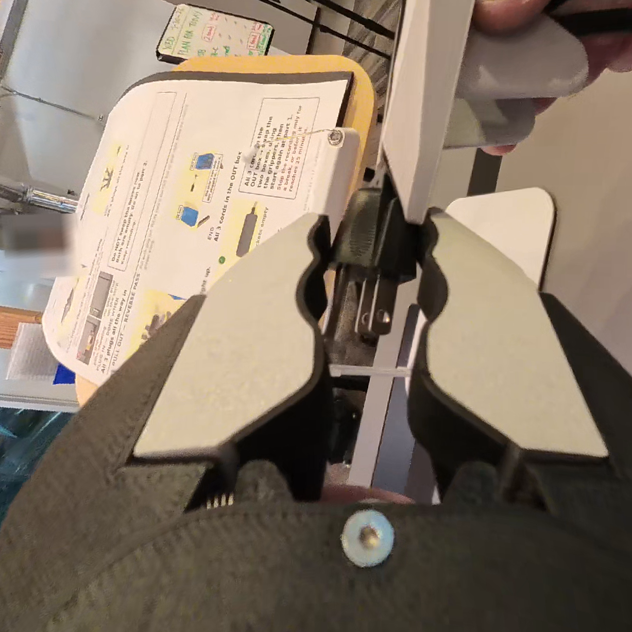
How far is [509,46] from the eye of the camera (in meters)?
0.104

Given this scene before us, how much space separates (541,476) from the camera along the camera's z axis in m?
0.060

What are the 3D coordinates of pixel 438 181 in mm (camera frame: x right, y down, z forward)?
(152, -170, 474)

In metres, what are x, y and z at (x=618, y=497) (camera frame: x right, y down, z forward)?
(0.042, 0.024, 0.056)

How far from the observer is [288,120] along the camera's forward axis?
316 mm

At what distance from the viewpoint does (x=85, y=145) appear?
13.241 feet

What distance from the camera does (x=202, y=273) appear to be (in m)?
0.354

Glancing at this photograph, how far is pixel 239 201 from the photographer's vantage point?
0.338 m

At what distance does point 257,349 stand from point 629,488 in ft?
0.205

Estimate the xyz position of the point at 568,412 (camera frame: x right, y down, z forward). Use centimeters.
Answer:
(4.1, 1.5, 6.5)

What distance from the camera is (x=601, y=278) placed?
0.252 metres

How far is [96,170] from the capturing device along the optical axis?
487 millimetres

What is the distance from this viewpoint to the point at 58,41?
382.8cm
